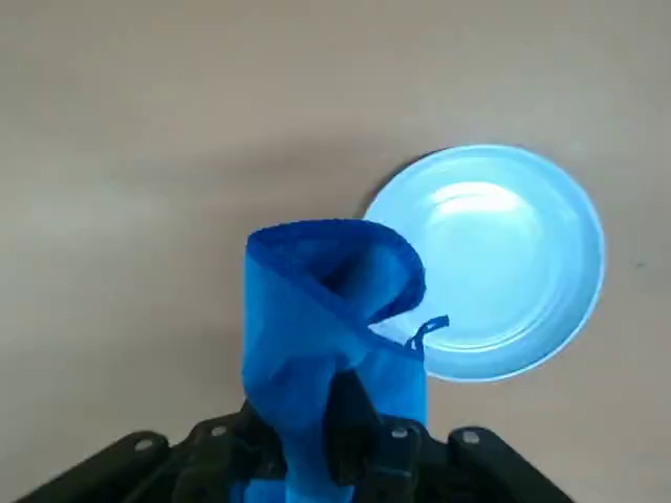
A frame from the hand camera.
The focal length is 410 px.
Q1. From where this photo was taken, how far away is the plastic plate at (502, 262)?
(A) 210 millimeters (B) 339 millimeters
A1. B

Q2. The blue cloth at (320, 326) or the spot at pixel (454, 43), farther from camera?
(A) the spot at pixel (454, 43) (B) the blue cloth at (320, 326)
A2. A

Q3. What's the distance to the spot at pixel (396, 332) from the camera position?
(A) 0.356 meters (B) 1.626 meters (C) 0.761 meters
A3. A

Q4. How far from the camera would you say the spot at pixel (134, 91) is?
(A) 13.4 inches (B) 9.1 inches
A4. A

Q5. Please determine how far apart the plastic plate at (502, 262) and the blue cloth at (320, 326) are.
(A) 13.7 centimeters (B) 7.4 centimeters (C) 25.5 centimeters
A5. C

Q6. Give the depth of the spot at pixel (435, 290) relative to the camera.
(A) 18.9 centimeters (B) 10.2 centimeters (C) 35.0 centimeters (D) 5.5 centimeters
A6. C

